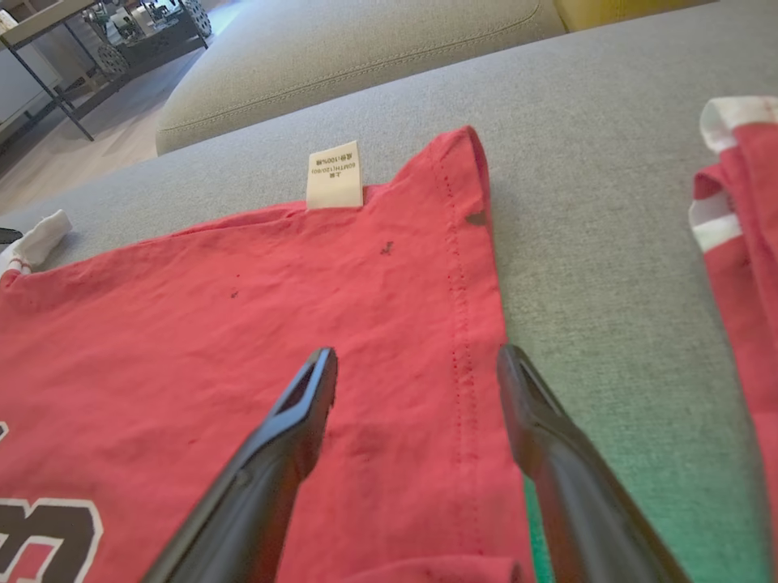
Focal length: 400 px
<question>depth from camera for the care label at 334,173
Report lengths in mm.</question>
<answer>190 mm</answer>
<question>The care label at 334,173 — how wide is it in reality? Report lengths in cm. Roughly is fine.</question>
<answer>3 cm</answer>
